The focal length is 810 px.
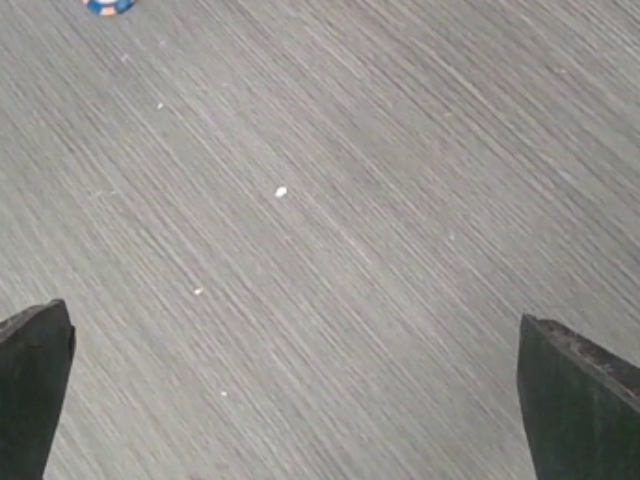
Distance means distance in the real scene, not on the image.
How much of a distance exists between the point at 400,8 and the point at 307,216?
0.10 meters

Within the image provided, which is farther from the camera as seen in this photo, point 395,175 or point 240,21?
point 240,21

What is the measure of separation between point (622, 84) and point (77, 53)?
0.27 metres

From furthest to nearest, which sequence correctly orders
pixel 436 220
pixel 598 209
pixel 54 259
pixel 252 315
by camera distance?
pixel 54 259, pixel 252 315, pixel 436 220, pixel 598 209

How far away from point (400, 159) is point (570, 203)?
74 millimetres

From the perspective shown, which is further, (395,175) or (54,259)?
(54,259)

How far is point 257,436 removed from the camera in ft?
1.20

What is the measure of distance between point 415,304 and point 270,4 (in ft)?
0.52

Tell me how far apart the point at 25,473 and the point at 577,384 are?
0.09 metres

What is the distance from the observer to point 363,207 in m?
0.36

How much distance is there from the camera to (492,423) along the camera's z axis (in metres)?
0.33

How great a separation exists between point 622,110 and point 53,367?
0.26 meters

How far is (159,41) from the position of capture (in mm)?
404

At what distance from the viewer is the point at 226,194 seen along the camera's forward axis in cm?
38.3

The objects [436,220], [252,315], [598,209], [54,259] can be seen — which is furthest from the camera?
[54,259]

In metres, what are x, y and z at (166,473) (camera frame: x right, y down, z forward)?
(-0.073, 0.111, 0.380)

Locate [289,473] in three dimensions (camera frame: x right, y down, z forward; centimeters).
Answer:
(-1.4, 10.4, 35.9)

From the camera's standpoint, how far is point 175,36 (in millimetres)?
401

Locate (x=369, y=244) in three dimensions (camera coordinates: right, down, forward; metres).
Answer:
(0.022, 0.002, 0.356)

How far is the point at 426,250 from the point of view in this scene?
346 mm

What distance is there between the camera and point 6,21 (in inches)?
17.35

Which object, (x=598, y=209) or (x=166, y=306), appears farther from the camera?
(x=166, y=306)

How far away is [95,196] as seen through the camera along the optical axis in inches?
16.10
